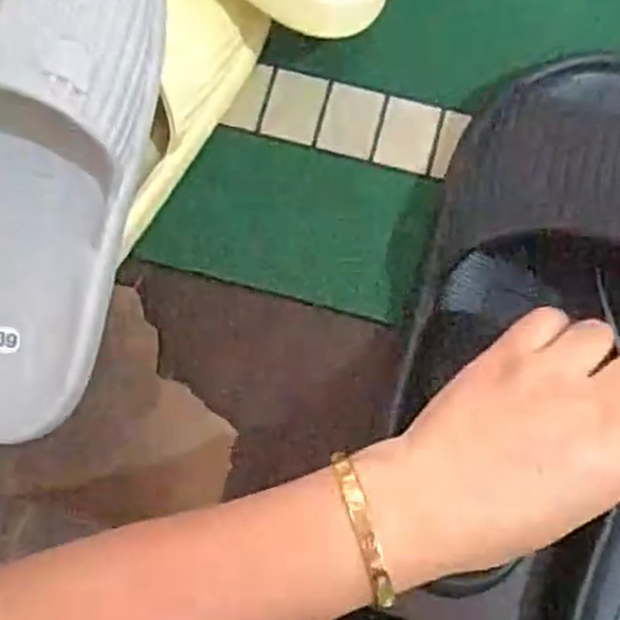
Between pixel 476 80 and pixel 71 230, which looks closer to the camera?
pixel 71 230

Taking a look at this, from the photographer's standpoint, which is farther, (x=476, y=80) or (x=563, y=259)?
(x=476, y=80)

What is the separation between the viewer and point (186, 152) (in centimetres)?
41.5

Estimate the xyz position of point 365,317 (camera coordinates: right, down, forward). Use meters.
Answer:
(0.028, 0.004, 0.410)

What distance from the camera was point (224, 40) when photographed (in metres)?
0.417

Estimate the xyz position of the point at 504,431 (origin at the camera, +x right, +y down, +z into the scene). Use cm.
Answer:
(7.3, 4.6, 30.5)

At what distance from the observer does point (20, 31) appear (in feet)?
1.051

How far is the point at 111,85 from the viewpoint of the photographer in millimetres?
337

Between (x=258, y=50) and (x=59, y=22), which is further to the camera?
(x=258, y=50)

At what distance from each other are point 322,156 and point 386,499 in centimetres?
20.7

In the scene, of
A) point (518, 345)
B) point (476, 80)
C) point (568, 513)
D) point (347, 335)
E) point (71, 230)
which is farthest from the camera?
point (476, 80)

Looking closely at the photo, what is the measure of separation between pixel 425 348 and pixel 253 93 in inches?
6.66

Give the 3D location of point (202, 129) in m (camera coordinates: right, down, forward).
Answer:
(-0.056, -0.092, 0.420)

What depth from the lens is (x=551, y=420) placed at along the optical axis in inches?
12.09

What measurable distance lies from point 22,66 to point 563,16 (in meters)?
0.303

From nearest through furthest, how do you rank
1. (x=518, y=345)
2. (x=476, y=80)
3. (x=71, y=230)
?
(x=518, y=345) < (x=71, y=230) < (x=476, y=80)

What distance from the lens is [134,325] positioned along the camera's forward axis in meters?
0.412

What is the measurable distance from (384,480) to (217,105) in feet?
0.737

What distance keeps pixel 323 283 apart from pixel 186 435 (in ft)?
0.340

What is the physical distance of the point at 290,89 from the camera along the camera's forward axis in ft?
1.456

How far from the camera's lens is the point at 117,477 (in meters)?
0.395

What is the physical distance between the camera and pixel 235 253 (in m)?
0.419

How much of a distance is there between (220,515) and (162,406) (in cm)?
12.4
